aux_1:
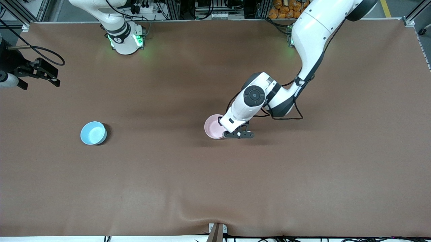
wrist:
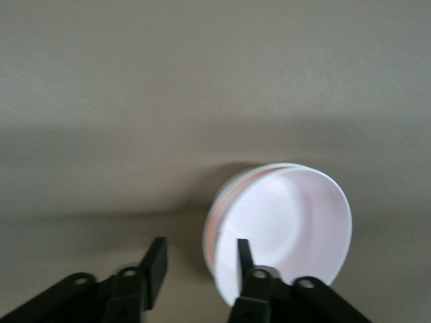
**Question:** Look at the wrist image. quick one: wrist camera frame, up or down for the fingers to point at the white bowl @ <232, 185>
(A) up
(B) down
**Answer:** (A)

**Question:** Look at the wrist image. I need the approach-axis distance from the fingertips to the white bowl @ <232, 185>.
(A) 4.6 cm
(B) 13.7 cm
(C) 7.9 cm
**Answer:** (A)

